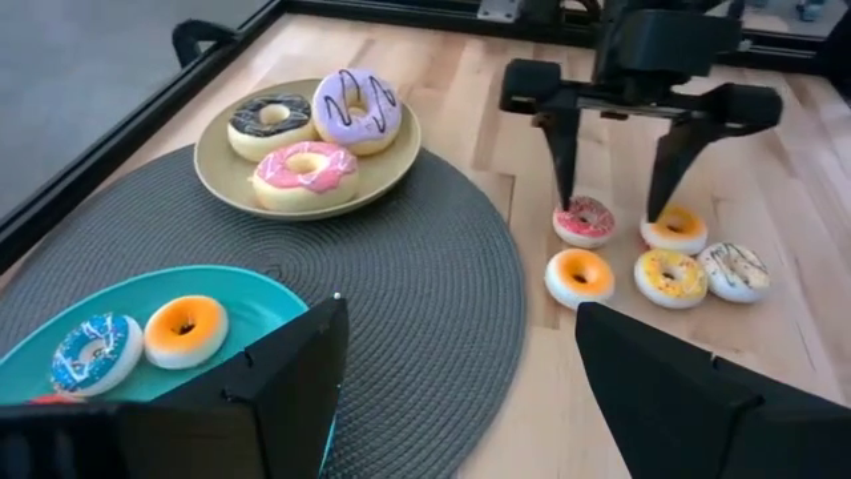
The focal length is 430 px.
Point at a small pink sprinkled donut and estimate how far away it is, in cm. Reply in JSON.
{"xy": [583, 225], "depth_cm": 33.5}
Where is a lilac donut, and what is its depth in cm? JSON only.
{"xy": [355, 101], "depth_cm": 39.3}
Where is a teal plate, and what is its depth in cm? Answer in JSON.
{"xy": [261, 305], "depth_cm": 28.6}
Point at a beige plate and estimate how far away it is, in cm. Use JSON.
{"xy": [222, 170], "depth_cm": 37.2}
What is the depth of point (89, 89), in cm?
215.3
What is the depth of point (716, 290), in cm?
30.8
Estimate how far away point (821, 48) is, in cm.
52.6
